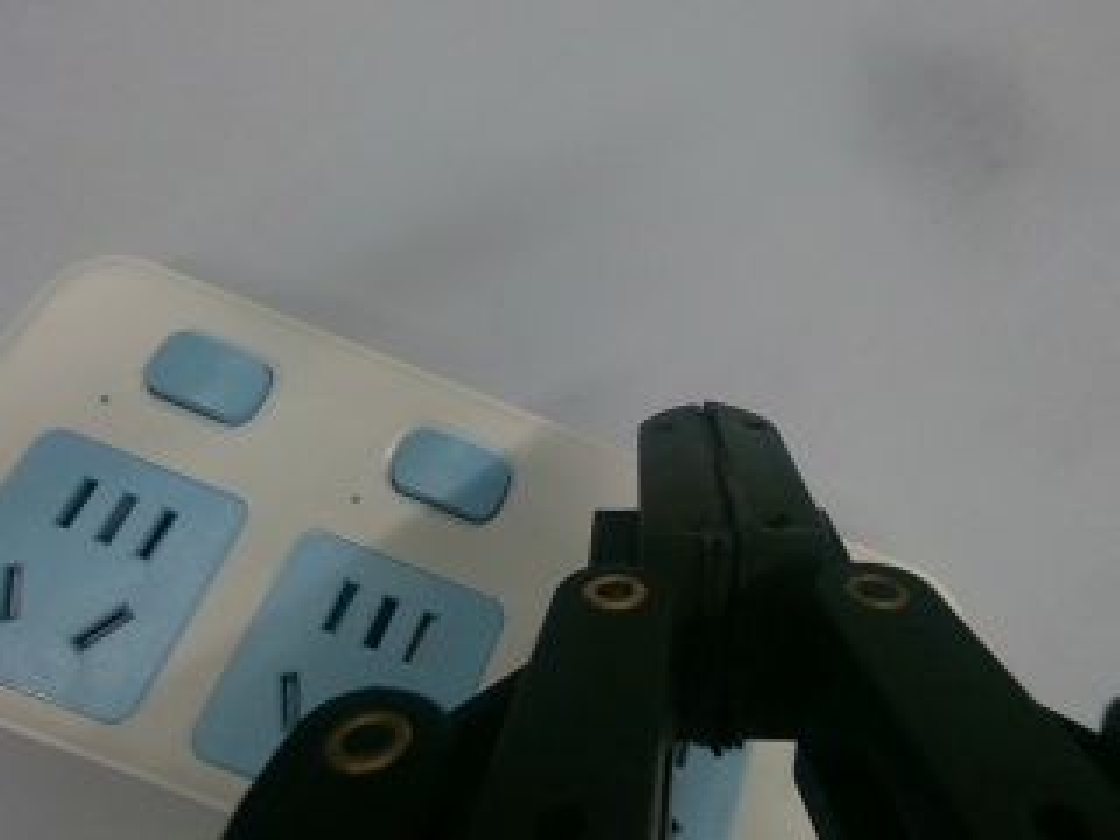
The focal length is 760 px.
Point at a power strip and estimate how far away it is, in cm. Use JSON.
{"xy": [288, 579], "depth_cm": 11.3}
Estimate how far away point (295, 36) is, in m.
0.186
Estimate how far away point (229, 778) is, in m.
0.102
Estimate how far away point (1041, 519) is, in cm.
17.1
